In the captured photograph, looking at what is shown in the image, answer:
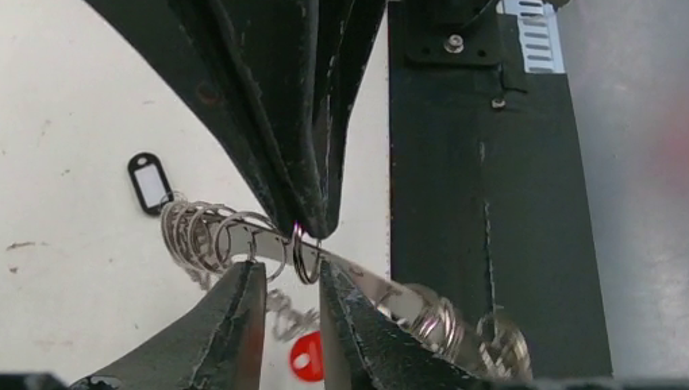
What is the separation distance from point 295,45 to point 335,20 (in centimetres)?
2.4

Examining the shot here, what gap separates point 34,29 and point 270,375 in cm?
29.6

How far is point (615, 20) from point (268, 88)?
1.408 feet

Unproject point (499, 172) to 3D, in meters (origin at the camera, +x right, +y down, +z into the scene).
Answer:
(0.099, -0.015, 0.388)

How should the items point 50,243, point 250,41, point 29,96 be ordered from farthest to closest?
point 29,96 > point 50,243 > point 250,41

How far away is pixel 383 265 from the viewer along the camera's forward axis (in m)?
0.35

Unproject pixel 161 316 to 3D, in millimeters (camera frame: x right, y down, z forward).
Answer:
(-105, 70, 327)

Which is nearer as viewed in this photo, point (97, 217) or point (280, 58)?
point (280, 58)

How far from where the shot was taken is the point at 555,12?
0.45m

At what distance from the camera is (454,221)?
0.37 m

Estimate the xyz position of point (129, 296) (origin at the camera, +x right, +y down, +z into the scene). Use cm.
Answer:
(-12.6, 5.9, 33.1)

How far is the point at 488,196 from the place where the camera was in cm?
38.0

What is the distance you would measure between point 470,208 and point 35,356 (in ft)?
0.89

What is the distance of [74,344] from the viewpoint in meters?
0.32

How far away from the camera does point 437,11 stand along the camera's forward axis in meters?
0.43

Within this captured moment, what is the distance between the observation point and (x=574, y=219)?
1.247 ft

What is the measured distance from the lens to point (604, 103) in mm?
423

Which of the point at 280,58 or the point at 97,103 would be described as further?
the point at 97,103

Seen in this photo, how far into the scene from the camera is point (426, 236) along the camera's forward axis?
14.34 inches

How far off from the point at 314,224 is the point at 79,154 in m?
0.29

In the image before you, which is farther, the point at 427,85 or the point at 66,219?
the point at 427,85

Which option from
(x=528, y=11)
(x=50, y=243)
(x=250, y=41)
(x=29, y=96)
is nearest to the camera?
(x=250, y=41)
